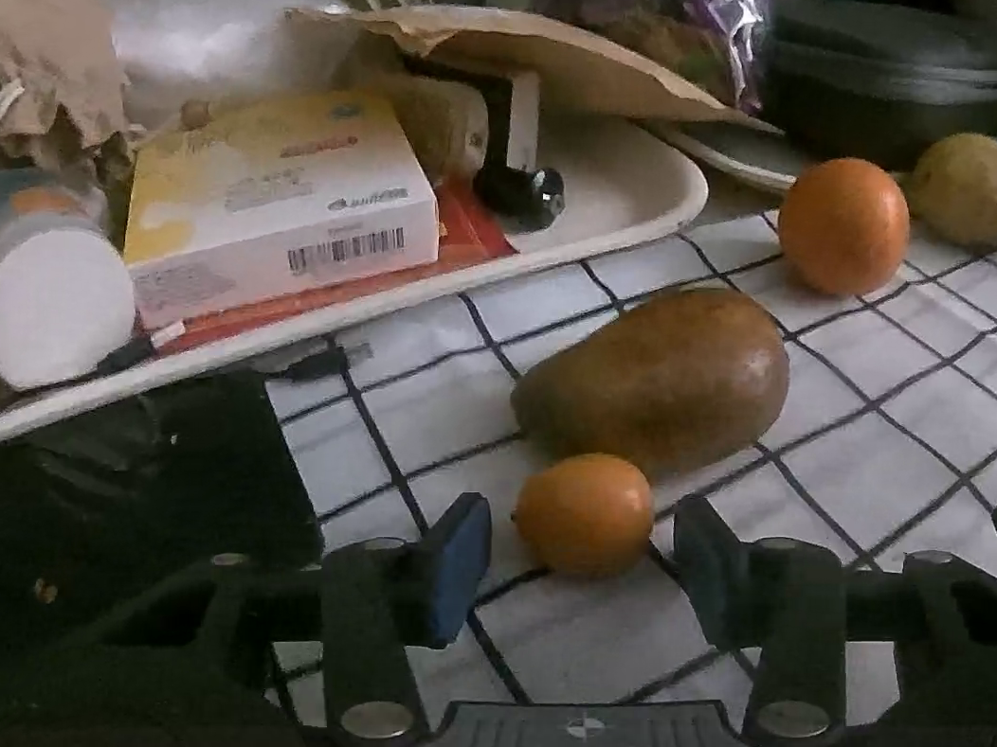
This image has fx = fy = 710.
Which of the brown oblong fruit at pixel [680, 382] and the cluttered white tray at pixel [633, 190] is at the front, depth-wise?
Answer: The brown oblong fruit
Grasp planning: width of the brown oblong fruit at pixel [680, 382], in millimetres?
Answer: 44mm
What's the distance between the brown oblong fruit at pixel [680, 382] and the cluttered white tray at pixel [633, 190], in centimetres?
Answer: 15cm
